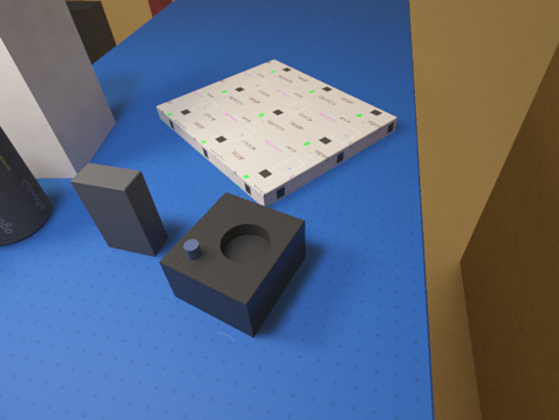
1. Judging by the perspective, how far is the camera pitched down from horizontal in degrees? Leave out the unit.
45
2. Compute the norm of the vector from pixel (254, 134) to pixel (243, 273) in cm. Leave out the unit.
22
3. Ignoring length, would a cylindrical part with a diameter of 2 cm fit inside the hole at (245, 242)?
Yes.
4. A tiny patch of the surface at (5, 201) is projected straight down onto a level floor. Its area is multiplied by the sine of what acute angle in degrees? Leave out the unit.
0
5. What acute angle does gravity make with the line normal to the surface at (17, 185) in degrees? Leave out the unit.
90
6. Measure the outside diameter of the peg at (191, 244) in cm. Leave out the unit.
1
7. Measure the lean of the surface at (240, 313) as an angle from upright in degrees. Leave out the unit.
0
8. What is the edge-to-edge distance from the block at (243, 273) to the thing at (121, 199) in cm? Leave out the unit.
4
